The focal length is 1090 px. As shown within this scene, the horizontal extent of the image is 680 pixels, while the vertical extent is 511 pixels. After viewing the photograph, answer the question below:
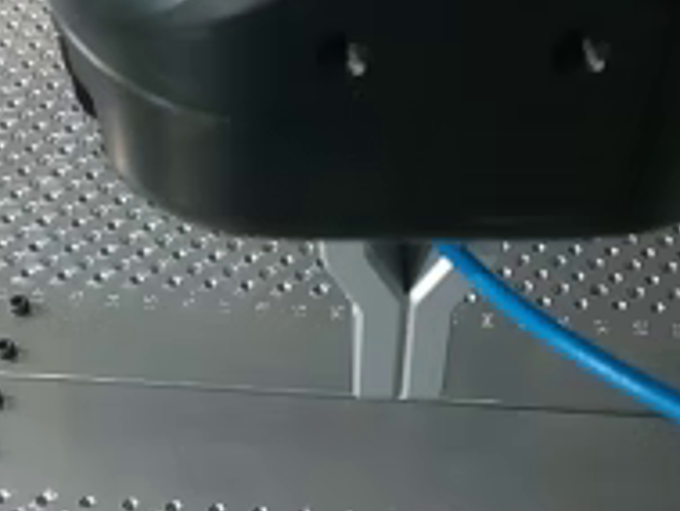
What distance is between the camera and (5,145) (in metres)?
0.660

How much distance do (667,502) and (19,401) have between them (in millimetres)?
312

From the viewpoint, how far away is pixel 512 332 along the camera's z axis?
0.571 meters

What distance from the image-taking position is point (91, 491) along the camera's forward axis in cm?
49.5

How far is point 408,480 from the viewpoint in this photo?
50.5cm

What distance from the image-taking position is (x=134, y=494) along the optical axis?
1.624 feet

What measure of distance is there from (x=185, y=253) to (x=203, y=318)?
0.049 m

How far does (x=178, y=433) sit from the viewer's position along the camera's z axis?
519mm

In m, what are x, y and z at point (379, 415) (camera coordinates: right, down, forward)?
(0.019, 0.078, 0.530)

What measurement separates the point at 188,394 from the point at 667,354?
245mm

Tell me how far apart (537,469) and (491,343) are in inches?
3.07

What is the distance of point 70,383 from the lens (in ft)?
1.767

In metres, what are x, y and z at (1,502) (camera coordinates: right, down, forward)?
(-0.156, 0.113, 0.494)

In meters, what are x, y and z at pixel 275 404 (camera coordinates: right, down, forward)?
(-0.032, 0.074, 0.534)

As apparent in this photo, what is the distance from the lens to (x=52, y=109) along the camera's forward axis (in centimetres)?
68.5

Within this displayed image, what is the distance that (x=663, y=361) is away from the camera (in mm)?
559
